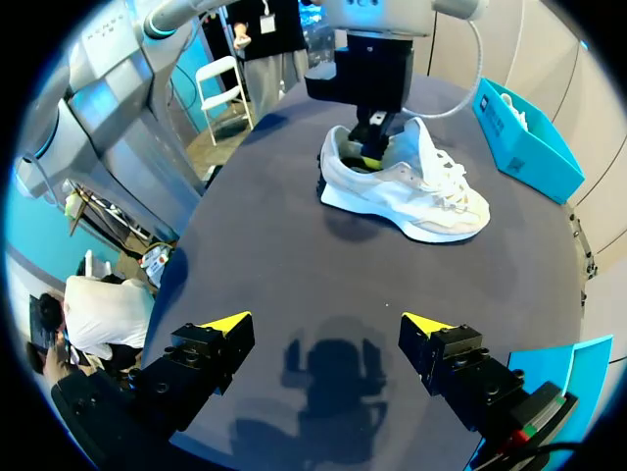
Pick the nearer of the spot at (422, 78) and the spot at (474, 259).

the spot at (474, 259)

Is the spot at (187, 263) nearer than 0.13m to the camera or not?

no

Kindly provide the distance between the spot at (288, 303) and the spot at (422, 78).

0.933m

Find which of the spot at (227, 164) and the spot at (288, 303) lies farther from the camera.

the spot at (227, 164)

Camera distance of the spot at (478, 219)?

0.267m

